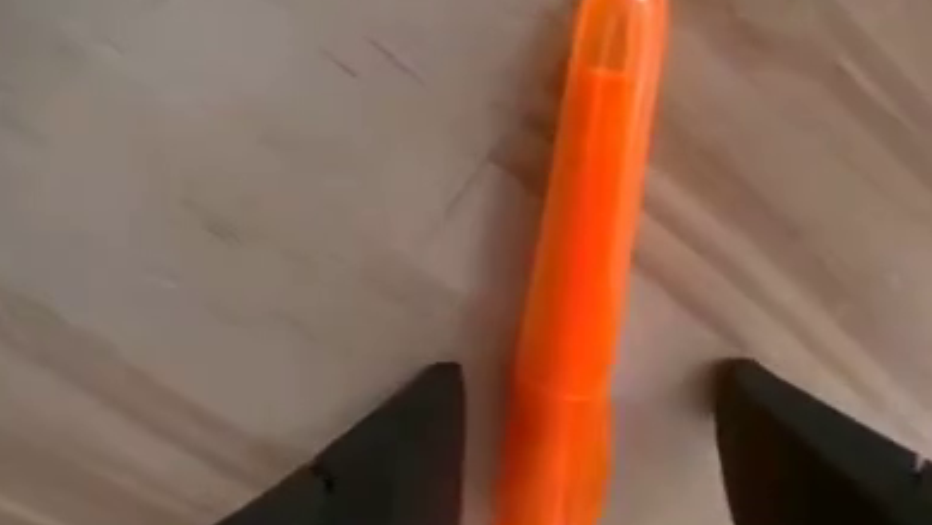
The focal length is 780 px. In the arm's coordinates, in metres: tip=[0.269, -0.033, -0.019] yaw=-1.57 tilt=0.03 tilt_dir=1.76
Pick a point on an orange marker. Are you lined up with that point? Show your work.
Orange marker: at (578, 284)
Spot straight below the gripper: (599, 390)
Gap right in the image ≈ -0.004 m
Gap up in the image ≈ 0.020 m
Image right, in the arm's axes = (cos(yaw), sin(yaw)) = (cos(-1.57), sin(-1.57)) = (0.001, -1.000)
Image up, in the arm's axes = (-sin(yaw), cos(yaw)) = (1.000, 0.001)
Move = gap right · image right + gap up · image up = -0.004 · (0.001, -1.000) + 0.020 · (1.000, 0.001) = (0.020, 0.004) m
Target = tip + move = (0.269, -0.033) + (0.020, 0.004) = (0.289, -0.029) m
Distance to move = √(0.020² + 0.004²) = 0.02040 m
Lined up (within 0.02 m)? 0.02040 ≥ 0.02, so no
